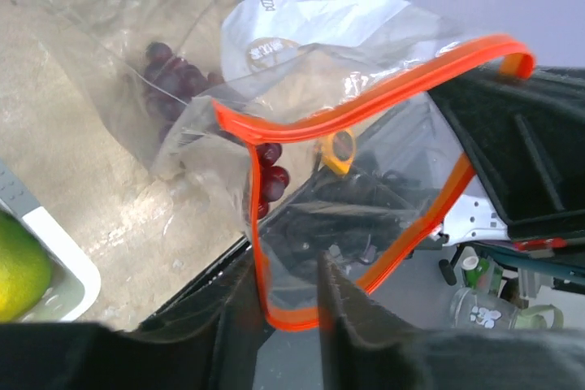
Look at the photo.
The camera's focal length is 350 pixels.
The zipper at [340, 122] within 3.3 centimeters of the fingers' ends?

No

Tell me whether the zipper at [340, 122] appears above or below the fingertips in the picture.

Above

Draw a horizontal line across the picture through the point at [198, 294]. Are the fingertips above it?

Yes

